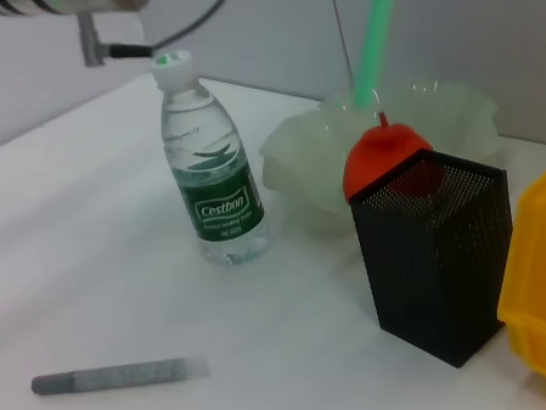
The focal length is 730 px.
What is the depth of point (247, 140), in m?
0.827
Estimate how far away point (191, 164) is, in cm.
56.9
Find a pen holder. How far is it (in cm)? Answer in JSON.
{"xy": [435, 258], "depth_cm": 42.5}
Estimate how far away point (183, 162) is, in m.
0.570
